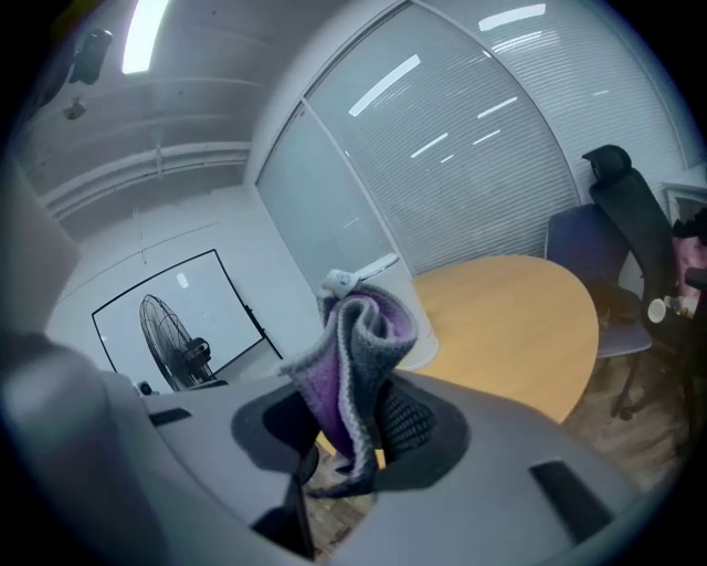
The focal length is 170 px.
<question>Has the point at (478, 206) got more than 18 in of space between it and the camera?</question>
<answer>Yes.</answer>
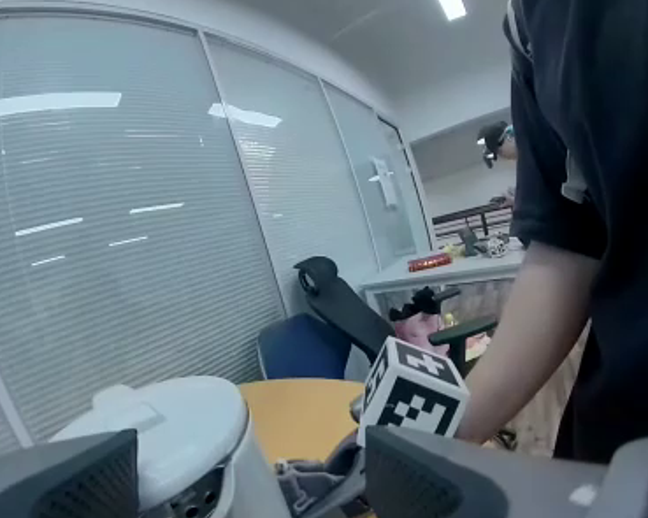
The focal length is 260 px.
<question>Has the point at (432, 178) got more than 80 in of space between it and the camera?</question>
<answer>Yes.</answer>
